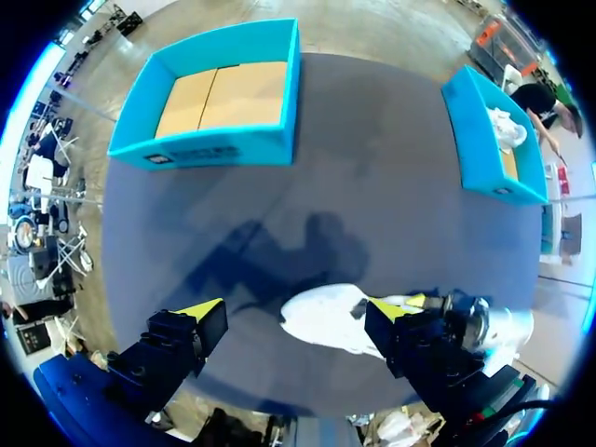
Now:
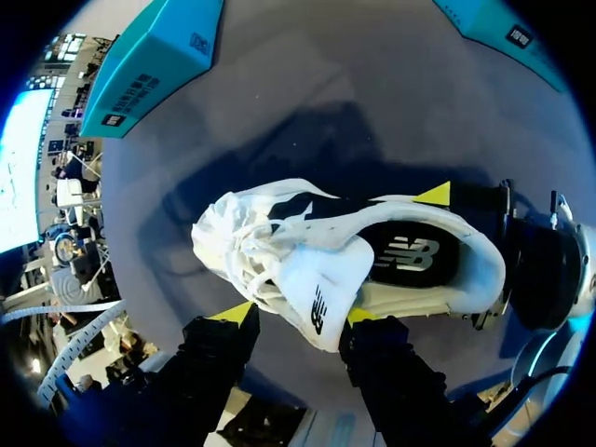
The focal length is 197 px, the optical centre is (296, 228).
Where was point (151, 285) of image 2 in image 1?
hidden
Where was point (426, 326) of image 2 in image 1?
hidden
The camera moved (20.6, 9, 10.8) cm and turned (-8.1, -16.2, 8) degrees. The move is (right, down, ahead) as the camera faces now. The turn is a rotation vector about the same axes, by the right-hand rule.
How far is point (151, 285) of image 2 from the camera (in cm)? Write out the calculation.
In image 1: hidden, so can't triangulate
Depth ≈ 35.3 cm
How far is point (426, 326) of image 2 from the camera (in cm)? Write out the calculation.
In image 1: hidden, so can't triangulate
Depth ≈ 18.6 cm
